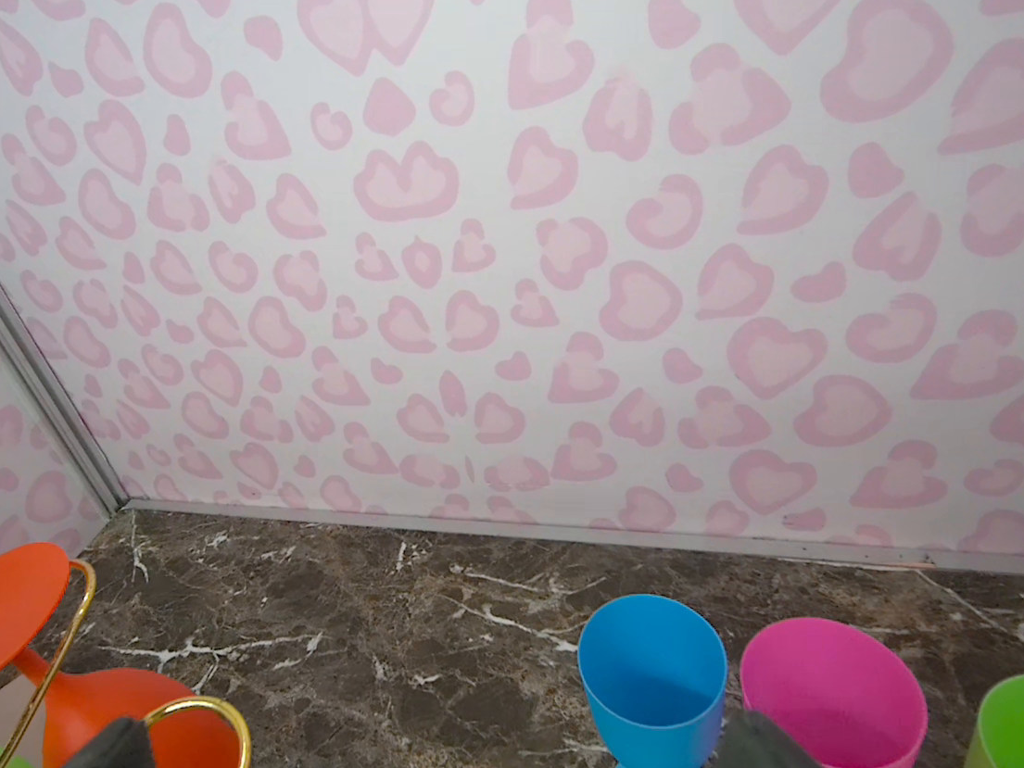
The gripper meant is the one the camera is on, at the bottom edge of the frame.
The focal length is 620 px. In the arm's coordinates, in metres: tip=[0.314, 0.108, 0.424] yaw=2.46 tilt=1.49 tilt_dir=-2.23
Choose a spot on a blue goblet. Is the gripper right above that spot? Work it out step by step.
Blue goblet: pixel (652, 682)
Where the gripper would land: below the image
Error right in the image ≈ 0.079 m
Error up in the image ≈ 0.204 m
Image right, in the arm's axes = (cos(yaw), sin(yaw)) = (cos(2.46), sin(2.46)) = (-0.777, 0.630)
Image up, in the arm's axes = (-sin(yaw), cos(yaw)) = (-0.630, -0.777)
Move = error right * image right + error up * image up = 0.079 * (-0.777, 0.630) + 0.204 * (-0.630, -0.777) = (-0.190, -0.109) m
Goal = tip + move = (0.314, 0.108) + (-0.190, -0.109) = (0.124, -0.001) m
Length of the move = sqrt((-0.190)^2 + (-0.109)^2) = 0.219 m
Lined up (within 0.02 m)? 0.219 >= 0.02, so no
